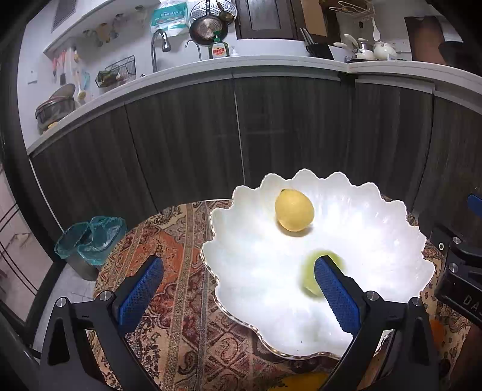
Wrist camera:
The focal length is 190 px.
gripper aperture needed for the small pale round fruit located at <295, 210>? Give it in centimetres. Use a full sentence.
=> The real-world width of the small pale round fruit located at <295, 210> is close to 5.5 centimetres.
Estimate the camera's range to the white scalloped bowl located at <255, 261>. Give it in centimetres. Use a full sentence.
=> Seen from the camera, the white scalloped bowl located at <255, 261> lies at a depth of 22.8 centimetres.
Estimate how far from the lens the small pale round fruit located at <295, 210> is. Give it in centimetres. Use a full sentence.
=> The small pale round fruit located at <295, 210> has a depth from the camera of 24.0 centimetres.
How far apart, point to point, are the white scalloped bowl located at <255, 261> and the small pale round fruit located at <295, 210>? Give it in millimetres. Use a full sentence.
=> Between the white scalloped bowl located at <255, 261> and the small pale round fruit located at <295, 210>, the distance is 85 millimetres.
